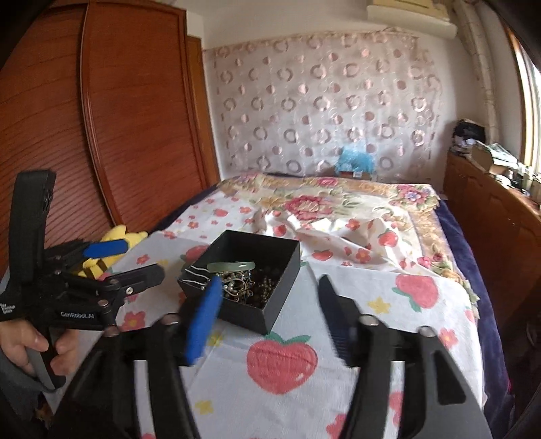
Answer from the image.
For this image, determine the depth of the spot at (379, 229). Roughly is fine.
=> Close to 27 in.
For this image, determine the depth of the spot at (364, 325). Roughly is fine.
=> Close to 3 in.
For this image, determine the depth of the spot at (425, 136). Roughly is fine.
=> Close to 55 in.
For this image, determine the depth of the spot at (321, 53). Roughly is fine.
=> Close to 54 in.
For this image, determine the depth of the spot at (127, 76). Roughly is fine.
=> Close to 25 in.
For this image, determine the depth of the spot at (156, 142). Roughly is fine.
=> Close to 37 in.
